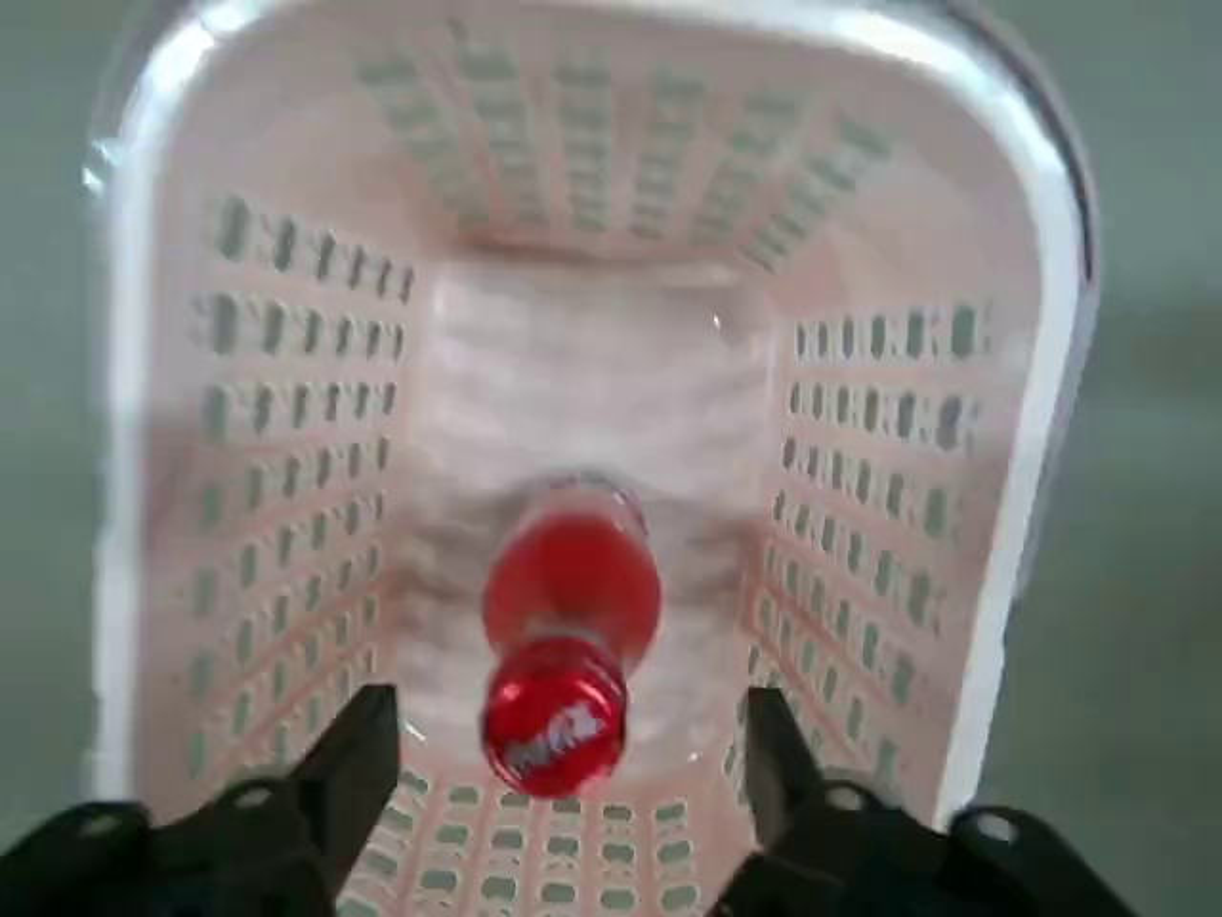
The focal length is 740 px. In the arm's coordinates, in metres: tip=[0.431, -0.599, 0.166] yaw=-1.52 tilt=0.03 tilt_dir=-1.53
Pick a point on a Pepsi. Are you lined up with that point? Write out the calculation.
Pepsi: pixel (575, 583)
Going straight down, the gripper lands at: (575, 709)
Gap right in the image ≈ -0.001 m
Gap up in the image ≈ 0.017 m
Image right, in the arm's axes = (cos(yaw), sin(yaw)) = (cos(-1.52), sin(-1.52)) = (0.051, -0.999)
Image up, in the arm's axes = (-sin(yaw), cos(yaw)) = (0.999, 0.051)
Move = gap right · image right + gap up · image up = -0.001 · (0.051, -0.999) + 0.017 · (0.999, 0.051) = (0.017, 0.002) m
Goal = tip + move = (0.431, -0.599) + (0.017, 0.002) = (0.448, -0.597) m
Distance to move = √(0.017² + 0.002²) = 0.017 m
Lined up (within 0.02 m)? 0.017 < 0.02, so yes
